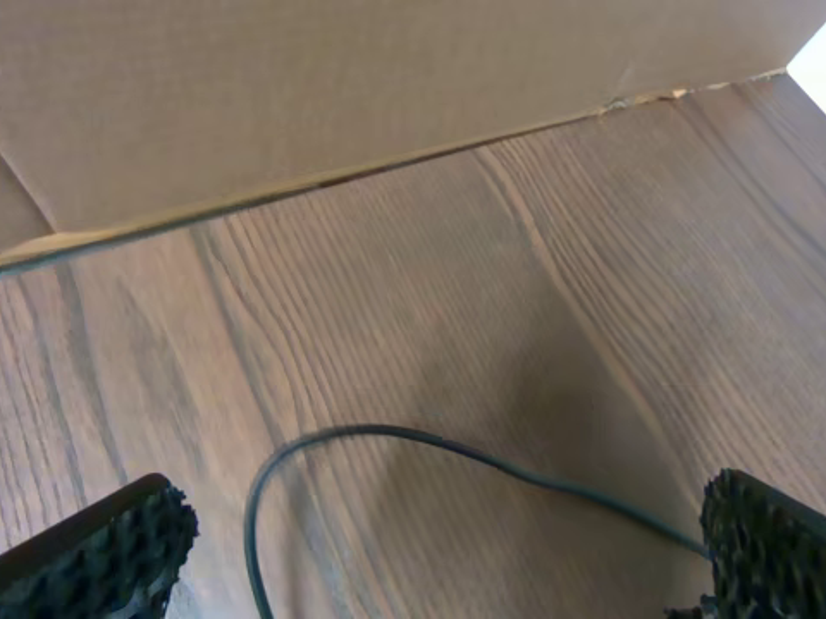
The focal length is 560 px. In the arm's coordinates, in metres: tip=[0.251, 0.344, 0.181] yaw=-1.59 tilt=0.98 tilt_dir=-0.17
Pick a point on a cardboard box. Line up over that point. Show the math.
Cardboard box: pixel (141, 112)
Where the gripper would land: (349, 576)
Gap right in the picture ~ -0.117 m
Gap up in the picture ~ 0.182 m
Picture right, in the arm's axes = (cos(yaw), sin(yaw)) = (cos(-1.59), sin(-1.59)) = (-0.019, -1.000)
Picture up, in the arm's axes = (-sin(yaw), cos(yaw)) = (1.000, -0.019)
Move = gap right * picture right + gap up * picture up = -0.117 * (-0.019, -1.000) + 0.182 * (1.000, -0.019) = (0.184, 0.114) m
Goal = tip + move = (0.251, 0.344) + (0.184, 0.114) = (0.435, 0.458) m
Distance to move = sqrt(0.184**2 + 0.114**2) = 0.216 m
Lined up before the move (within 0.02 m)? 0.216 >= 0.02, so no
